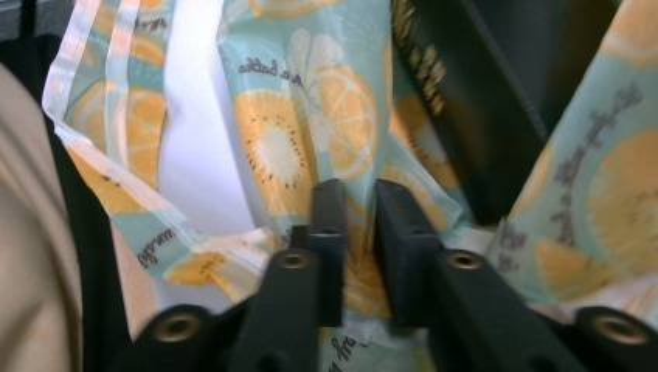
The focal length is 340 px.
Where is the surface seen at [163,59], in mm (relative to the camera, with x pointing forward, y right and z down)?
(166, -82, -62)

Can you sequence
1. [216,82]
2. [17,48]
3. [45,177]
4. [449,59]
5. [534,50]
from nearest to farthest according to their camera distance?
[534,50] → [449,59] → [216,82] → [45,177] → [17,48]

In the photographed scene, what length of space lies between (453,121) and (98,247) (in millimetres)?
217

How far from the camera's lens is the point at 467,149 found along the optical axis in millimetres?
126

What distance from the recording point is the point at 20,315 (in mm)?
167

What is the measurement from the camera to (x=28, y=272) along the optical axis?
0.176 metres

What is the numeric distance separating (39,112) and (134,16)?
0.136m

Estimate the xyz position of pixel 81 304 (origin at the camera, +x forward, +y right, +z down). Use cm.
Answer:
(19.5, -14.4, 6.9)

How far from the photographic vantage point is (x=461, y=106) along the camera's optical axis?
0.410 ft

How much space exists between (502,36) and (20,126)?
287mm

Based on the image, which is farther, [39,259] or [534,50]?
[39,259]

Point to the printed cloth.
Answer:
(311, 117)

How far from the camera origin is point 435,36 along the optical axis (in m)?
0.126

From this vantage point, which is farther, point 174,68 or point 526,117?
point 174,68

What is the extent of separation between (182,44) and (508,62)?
0.480 feet

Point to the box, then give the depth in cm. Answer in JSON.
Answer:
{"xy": [495, 99], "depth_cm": 11.2}

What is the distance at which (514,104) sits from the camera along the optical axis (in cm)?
10.6

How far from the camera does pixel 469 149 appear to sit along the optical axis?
0.414 feet

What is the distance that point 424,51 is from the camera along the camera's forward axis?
13.3cm
